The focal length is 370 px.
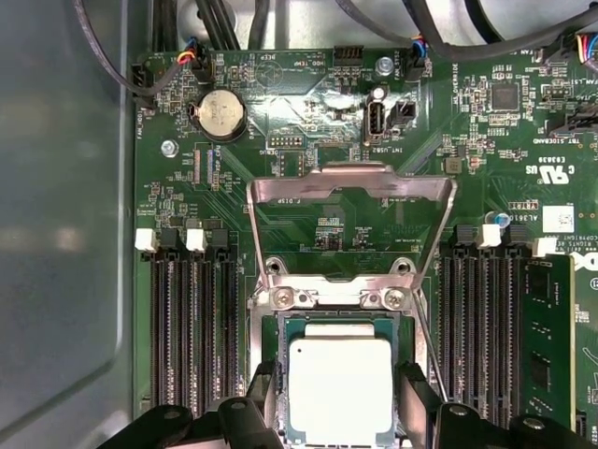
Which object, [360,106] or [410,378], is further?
[360,106]

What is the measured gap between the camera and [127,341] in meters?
0.159

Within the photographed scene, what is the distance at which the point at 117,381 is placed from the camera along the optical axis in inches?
6.02

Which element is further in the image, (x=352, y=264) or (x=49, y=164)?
(x=352, y=264)

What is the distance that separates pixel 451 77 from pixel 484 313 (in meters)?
0.102

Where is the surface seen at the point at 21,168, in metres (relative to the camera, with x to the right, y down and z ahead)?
(-0.078, -0.018, 0.104)

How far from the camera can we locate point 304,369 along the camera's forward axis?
0.498ft

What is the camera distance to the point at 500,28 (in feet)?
0.563

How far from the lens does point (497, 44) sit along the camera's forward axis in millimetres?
151

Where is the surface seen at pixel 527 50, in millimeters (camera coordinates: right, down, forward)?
(100, -78, 158)

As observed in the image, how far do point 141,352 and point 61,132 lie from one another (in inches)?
3.74

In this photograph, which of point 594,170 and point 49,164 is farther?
point 594,170

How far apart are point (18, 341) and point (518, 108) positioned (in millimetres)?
201

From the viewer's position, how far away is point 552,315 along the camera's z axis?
0.133 metres

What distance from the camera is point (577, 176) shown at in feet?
0.516

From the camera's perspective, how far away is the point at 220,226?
162 millimetres

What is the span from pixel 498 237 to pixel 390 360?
0.065m
